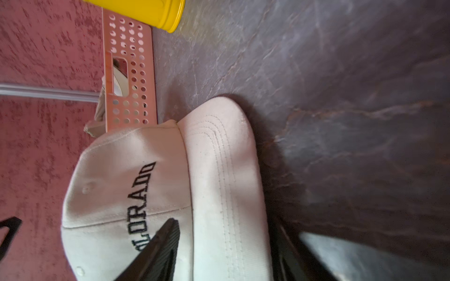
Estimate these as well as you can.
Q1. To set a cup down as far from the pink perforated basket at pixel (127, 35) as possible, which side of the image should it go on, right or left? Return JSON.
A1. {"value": "right"}

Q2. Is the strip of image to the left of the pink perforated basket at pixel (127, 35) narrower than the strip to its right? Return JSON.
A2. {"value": "yes"}

